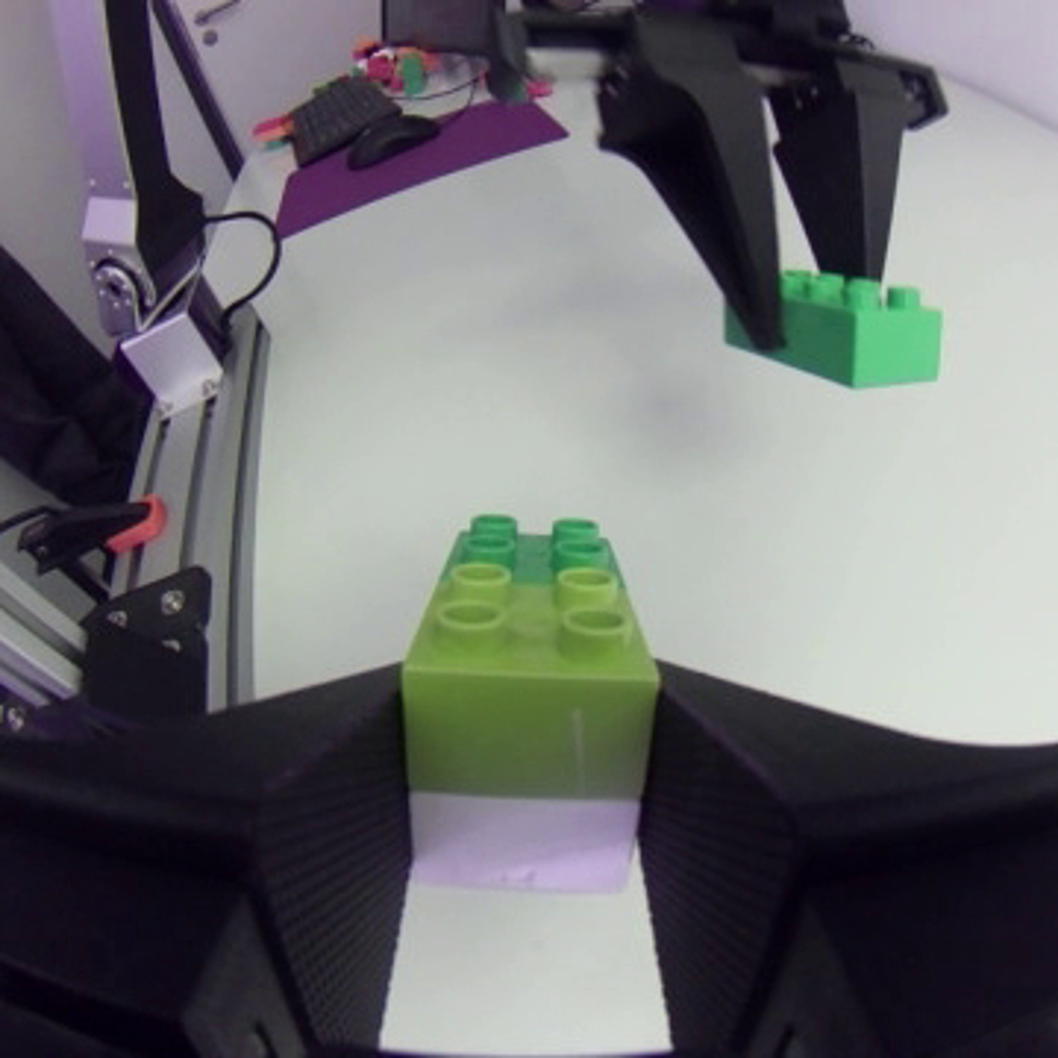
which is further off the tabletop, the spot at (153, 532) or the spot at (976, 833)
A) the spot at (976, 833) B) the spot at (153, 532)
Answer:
A) the spot at (976, 833)
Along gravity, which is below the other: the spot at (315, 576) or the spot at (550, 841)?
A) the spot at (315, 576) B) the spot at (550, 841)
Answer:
A) the spot at (315, 576)
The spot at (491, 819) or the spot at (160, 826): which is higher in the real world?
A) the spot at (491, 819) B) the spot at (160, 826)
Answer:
B) the spot at (160, 826)
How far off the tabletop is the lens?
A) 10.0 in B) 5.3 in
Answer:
A) 10.0 in
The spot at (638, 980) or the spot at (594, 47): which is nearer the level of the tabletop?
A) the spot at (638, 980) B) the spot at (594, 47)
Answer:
A) the spot at (638, 980)
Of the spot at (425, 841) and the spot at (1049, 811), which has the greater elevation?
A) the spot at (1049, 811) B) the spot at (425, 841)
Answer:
A) the spot at (1049, 811)
